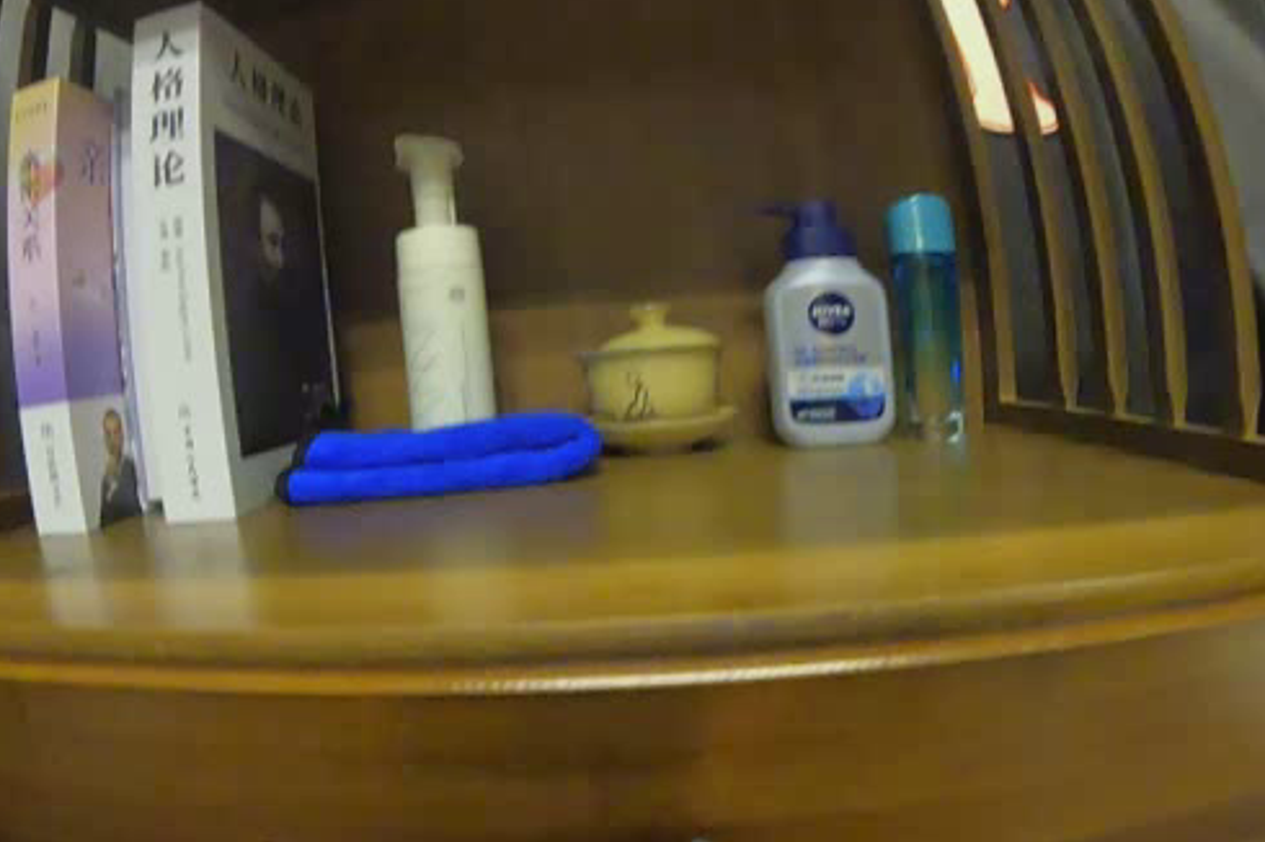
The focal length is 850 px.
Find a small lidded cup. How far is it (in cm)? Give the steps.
Pixel: (654, 378)
Endpoints: (586, 391), (721, 369)
Size in pixels = sqrt((721 - 586)^2 + (391 - 369)^2) = 137 px
Real size: about 6.9 cm
Depth = focal length * real size / size in pixels = 850 * 6.9 / 137 = 42.8 cm
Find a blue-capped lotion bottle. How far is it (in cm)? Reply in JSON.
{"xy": [824, 326], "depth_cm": 38.0}
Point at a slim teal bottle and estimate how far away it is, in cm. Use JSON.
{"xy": [925, 316], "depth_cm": 38.2}
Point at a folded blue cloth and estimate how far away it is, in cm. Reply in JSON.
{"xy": [440, 455], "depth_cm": 36.0}
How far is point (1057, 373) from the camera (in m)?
0.365
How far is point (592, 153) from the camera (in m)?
0.468
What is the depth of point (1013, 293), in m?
0.405
